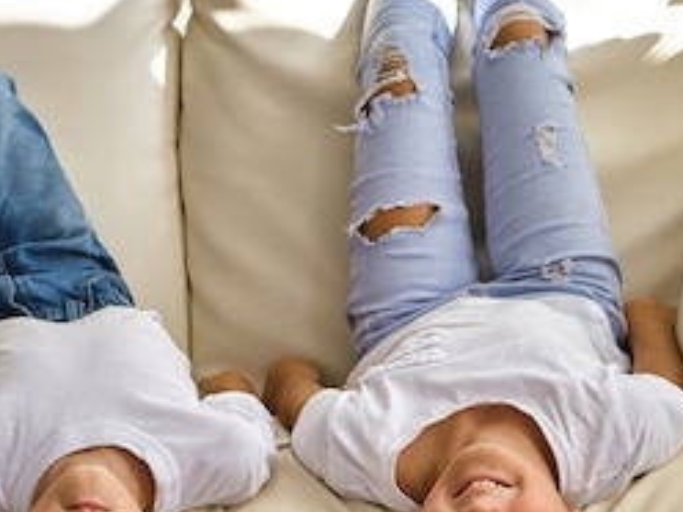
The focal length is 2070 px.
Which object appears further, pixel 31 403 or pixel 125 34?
pixel 125 34

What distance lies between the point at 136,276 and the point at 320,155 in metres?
0.29

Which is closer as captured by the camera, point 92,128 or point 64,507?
point 64,507

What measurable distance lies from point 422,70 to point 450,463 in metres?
0.59

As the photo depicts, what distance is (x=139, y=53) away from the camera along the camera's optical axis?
275cm

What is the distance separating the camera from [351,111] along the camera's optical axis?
8.92ft

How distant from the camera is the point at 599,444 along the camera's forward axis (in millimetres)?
2279

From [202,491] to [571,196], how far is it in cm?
64

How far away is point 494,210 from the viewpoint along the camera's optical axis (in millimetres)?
2641

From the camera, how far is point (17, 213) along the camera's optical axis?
8.40 feet

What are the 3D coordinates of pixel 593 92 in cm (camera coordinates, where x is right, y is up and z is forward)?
(33, 22, 276)

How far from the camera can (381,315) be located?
2558mm

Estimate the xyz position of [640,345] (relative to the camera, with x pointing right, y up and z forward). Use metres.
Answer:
(0.36, -0.11, 2.54)

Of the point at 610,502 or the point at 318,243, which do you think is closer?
the point at 610,502

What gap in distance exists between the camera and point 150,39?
9.07 ft

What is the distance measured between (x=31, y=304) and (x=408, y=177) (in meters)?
0.49

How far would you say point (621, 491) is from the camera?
226 cm

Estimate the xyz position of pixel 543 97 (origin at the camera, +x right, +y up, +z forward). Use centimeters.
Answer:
(25, 20, 261)

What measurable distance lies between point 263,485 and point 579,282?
506 millimetres

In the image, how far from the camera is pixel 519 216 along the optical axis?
8.51ft

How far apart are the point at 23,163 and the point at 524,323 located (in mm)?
658
